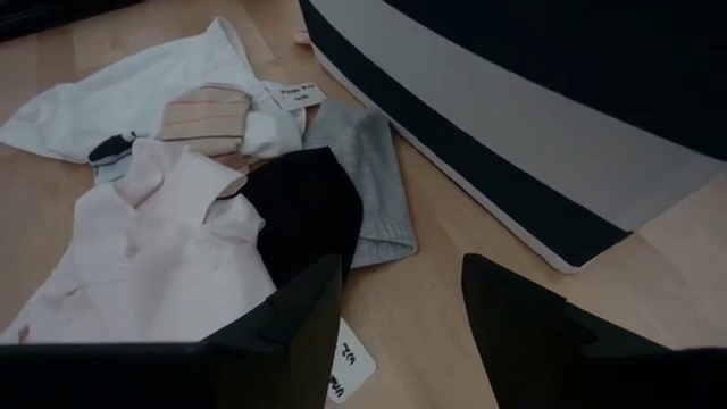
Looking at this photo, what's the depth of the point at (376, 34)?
roughly 10.2 inches
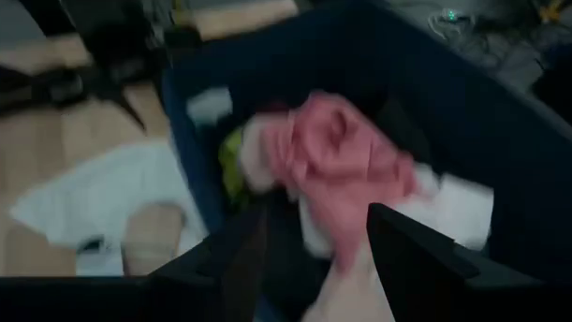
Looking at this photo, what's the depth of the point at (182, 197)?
roughly 19.0 inches
